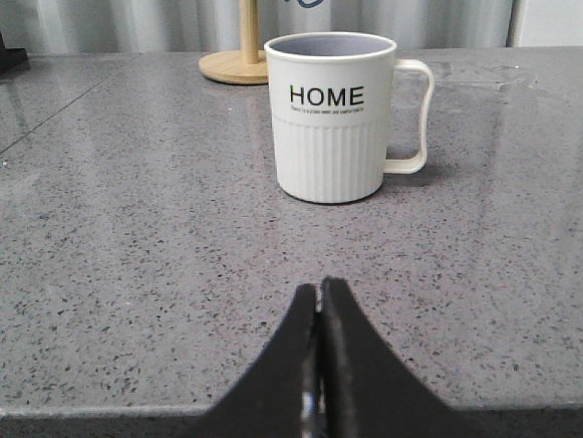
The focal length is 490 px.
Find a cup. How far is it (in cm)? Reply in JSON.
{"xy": [331, 78], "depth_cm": 28.3}
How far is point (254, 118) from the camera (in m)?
0.478
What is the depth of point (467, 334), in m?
0.221
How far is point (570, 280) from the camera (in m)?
0.255
